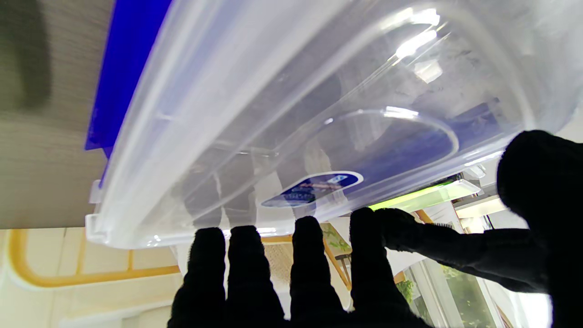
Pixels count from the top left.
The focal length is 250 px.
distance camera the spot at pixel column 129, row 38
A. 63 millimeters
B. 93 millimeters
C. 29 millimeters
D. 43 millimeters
B
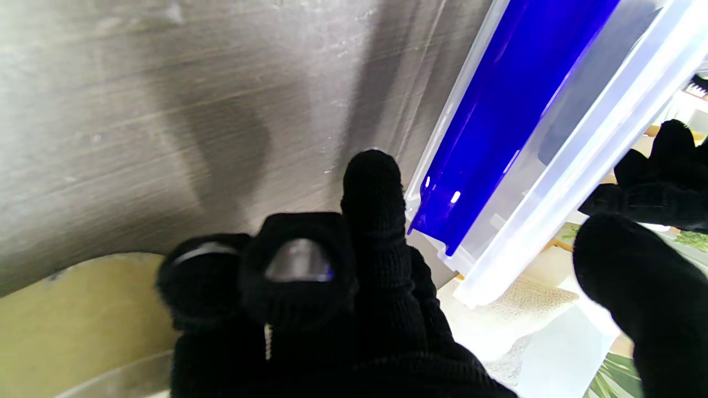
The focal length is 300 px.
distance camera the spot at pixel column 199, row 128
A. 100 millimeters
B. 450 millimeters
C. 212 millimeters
A
